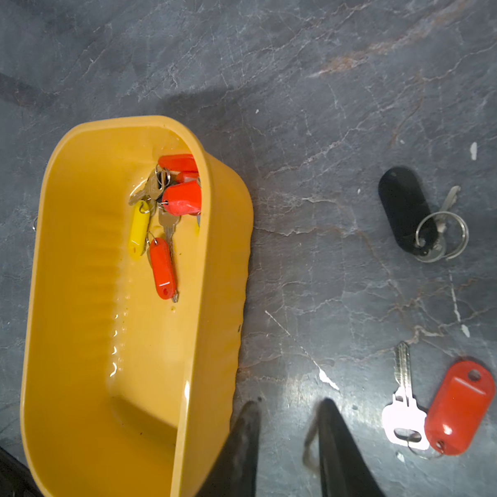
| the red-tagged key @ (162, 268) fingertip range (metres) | 0.174 |
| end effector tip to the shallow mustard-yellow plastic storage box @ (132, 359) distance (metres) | 0.218 |
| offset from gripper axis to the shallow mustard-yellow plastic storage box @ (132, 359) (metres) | 0.144 to the left / 0.111 down |
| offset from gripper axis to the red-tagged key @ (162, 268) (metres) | 0.105 to the left / 0.029 down |
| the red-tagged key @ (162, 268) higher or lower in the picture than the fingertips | higher |
